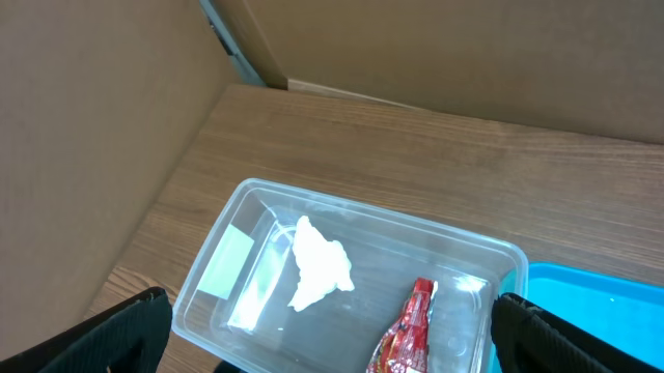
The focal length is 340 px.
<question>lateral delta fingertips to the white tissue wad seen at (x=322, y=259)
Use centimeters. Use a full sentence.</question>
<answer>Lining my fingers up with the white tissue wad seen at (x=322, y=259) takes a sideways move of 1.2 centimeters left.</answer>
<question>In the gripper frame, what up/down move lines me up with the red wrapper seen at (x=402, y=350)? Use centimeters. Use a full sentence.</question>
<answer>The gripper's vertical error to the red wrapper seen at (x=402, y=350), expressed in its own frame, is 23.1 centimeters down.</answer>
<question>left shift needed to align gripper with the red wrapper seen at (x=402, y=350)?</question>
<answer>no</answer>
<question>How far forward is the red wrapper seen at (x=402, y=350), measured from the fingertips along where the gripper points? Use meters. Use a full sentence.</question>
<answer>Only counting the approach direction, the red wrapper seen at (x=402, y=350) is forward of the fingertip plane by 0.166 meters.</answer>
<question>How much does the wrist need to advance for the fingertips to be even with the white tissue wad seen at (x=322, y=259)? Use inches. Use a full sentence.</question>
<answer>The forward offset of the white tissue wad seen at (x=322, y=259) from the gripper's fingertips along the approach axis is 9.7 inches.</answer>
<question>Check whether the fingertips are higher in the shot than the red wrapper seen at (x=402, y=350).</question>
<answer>Yes.</answer>
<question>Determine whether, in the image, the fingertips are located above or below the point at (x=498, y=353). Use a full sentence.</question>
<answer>The fingertips appear above the point at (x=498, y=353) in the image.</answer>
